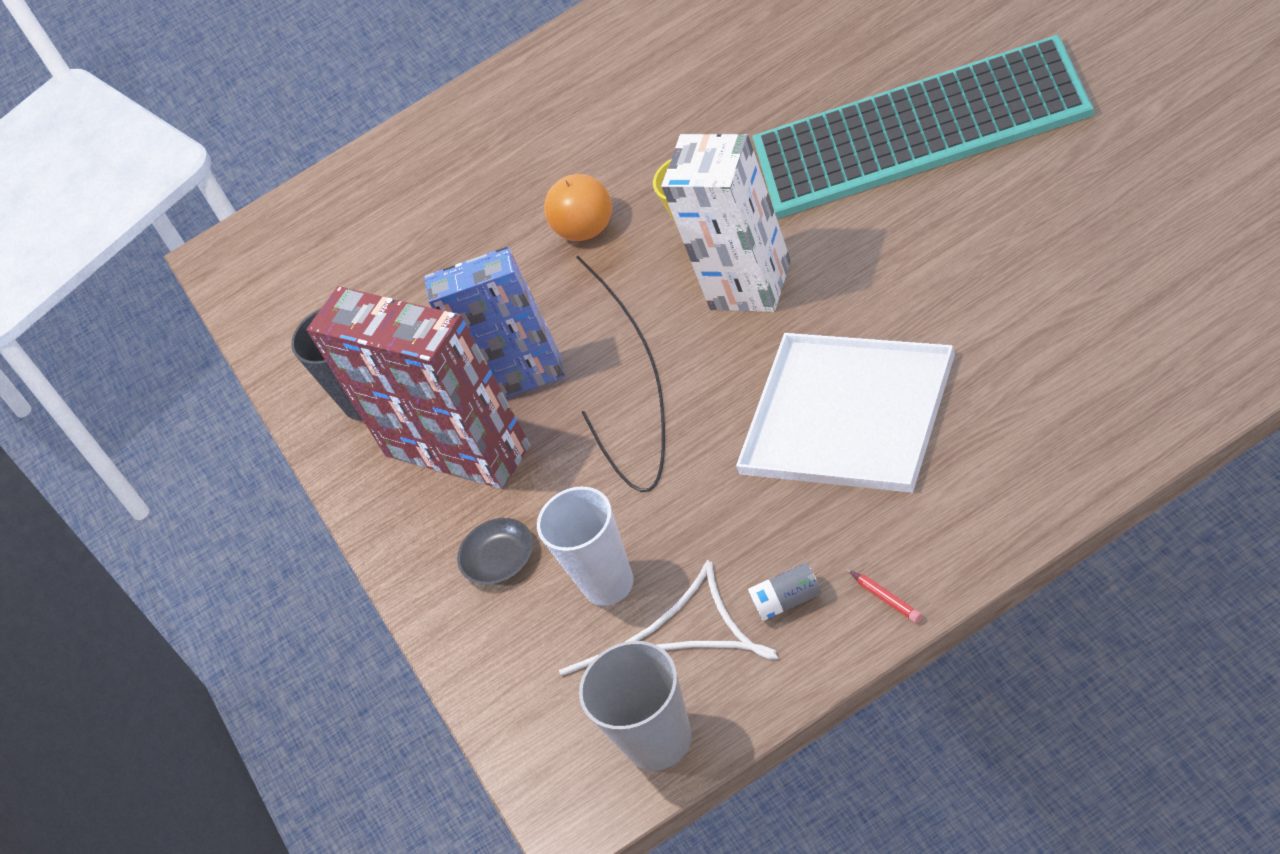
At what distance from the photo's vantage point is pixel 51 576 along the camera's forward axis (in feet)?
7.79

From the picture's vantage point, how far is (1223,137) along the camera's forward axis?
2159 mm

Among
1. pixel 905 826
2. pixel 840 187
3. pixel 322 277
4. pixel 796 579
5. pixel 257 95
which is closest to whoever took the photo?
pixel 796 579

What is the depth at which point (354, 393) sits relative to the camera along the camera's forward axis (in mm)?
2127

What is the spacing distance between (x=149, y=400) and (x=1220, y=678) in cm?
180.8

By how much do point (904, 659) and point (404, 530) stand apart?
1.845 feet

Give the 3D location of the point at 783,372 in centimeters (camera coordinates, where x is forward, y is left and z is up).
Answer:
(212.8, -14.8, 5.6)

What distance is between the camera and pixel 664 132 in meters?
2.41

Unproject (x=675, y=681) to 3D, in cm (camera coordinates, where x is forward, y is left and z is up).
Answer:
(181.5, -3.1, -22.3)

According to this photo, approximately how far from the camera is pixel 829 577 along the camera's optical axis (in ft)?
6.43

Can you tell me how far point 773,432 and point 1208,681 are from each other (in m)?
0.83

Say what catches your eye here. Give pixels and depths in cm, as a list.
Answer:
- box (727,221): 208.8 cm

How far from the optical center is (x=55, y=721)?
6.324ft

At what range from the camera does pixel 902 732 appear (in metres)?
2.67

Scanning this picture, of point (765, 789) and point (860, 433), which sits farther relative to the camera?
point (765, 789)

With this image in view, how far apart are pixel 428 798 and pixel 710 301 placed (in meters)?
0.95

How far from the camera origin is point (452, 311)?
211.1cm

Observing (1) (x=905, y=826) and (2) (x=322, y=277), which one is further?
(1) (x=905, y=826)
